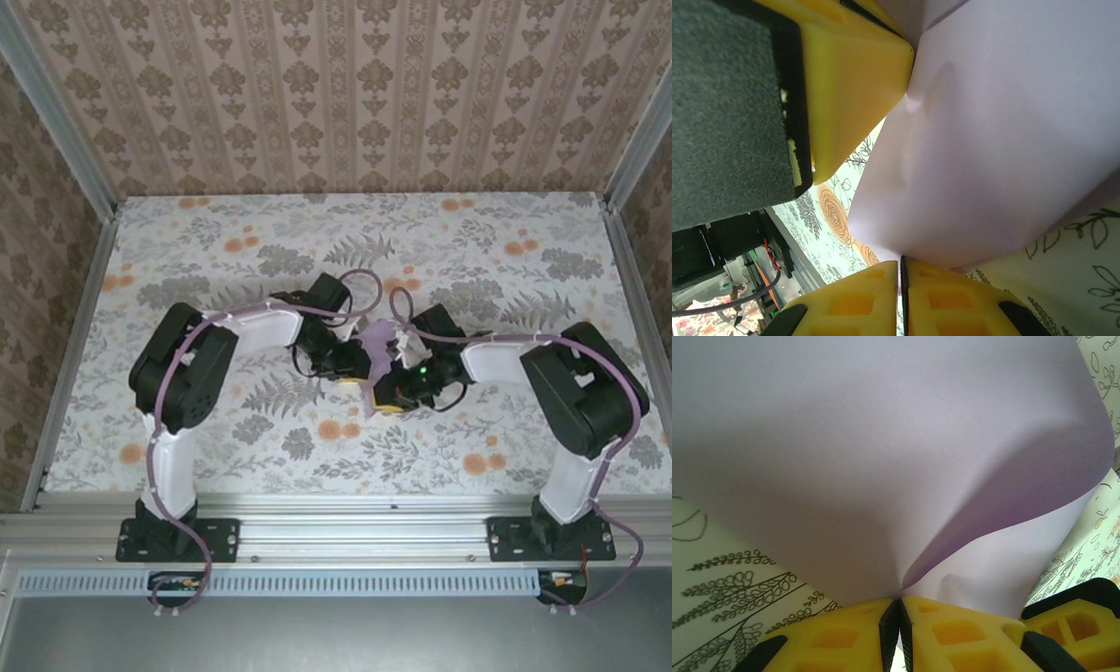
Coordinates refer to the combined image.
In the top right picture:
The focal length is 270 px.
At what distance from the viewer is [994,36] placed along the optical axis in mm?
57

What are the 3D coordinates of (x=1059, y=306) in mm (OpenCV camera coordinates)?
(40, 35, 67)

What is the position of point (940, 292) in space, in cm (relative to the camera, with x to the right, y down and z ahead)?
(1.1, 3.2, 7.1)

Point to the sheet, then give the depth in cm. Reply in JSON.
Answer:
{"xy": [1001, 140], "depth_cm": 6.3}

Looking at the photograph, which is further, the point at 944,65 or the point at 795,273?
the point at 795,273

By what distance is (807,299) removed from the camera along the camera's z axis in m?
0.06

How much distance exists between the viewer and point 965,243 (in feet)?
0.27

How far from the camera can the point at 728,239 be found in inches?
14.65

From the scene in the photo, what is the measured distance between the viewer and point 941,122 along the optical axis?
0.07 metres

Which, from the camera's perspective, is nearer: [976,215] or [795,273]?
[976,215]

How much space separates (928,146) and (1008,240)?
33mm

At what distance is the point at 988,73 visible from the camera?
0.06 meters

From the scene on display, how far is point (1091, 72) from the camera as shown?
4.7 centimetres

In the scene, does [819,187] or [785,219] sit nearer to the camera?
[819,187]

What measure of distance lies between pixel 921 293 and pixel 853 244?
104 mm

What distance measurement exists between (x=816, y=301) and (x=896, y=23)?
7.5 cm

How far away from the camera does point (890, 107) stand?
75 mm
